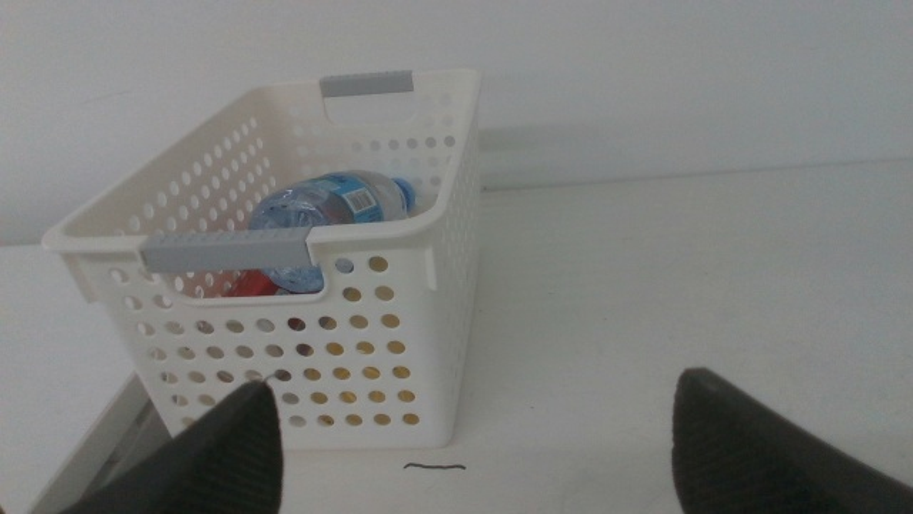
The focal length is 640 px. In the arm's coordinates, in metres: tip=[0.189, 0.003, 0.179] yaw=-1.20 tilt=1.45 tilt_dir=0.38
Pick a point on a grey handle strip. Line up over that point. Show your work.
Grey handle strip: at (231, 252)
Spot straight below the gripper: below the picture
Gap right in the picture ≈ -0.098 m
Gap up in the picture ≈ 0.141 m
Picture right, in the arm's axes = (cos(yaw), sin(yaw)) = (cos(-1.20), sin(-1.20)) = (0.362, -0.932)
Picture up, in the arm's axes = (-sin(yaw), cos(yaw)) = (0.932, 0.362)
Move = gap right · picture right + gap up · picture up = -0.098 · (0.362, -0.932) + 0.141 · (0.932, 0.362) = (0.096, 0.142) m
New position = tip + move = (0.189, 0.003) + (0.096, 0.142) = (0.285, 0.145) m
Length of the move = √(0.096² + 0.142²) = 0.171 m
Lined up already (within 0.02 m)? 0.171 ≥ 0.02, so no
